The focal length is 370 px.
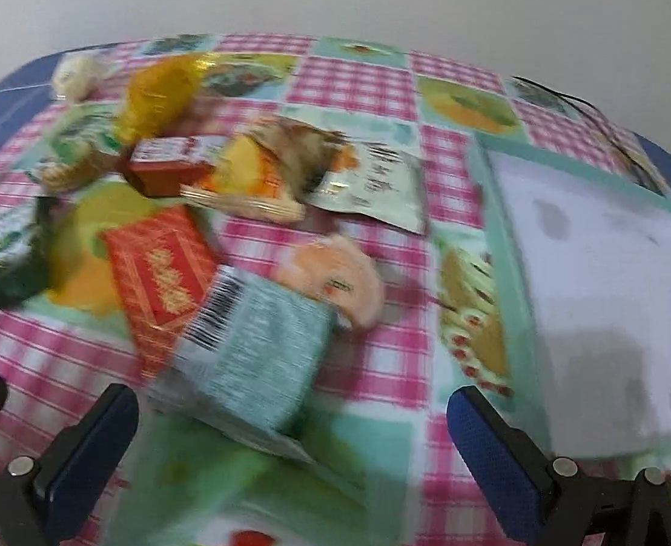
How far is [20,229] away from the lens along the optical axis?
15.8cm

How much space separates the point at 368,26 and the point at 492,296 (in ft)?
1.335

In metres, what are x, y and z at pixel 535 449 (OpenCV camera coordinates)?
(0.048, 0.040, 0.071)

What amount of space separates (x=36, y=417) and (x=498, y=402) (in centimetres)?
22.0

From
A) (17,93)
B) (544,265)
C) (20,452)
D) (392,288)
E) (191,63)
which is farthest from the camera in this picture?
(17,93)

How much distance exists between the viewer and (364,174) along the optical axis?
22.2 cm

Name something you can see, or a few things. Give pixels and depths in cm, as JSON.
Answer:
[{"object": "barcode", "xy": [216, 311], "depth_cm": 13.6}, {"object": "red flat packet", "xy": [162, 275], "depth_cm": 17.0}]

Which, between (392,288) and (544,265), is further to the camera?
(544,265)

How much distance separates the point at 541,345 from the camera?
17.9 cm

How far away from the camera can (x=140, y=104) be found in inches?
9.12

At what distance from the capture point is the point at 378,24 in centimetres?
41.6

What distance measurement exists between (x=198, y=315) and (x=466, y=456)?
105 mm

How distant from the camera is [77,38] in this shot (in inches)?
17.24

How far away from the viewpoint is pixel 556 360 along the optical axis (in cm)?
17.4

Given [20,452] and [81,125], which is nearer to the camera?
[20,452]

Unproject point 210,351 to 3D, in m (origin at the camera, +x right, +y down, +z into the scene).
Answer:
(-0.045, 0.028, 0.127)

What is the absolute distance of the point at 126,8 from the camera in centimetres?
40.6

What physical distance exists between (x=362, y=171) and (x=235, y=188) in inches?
3.13
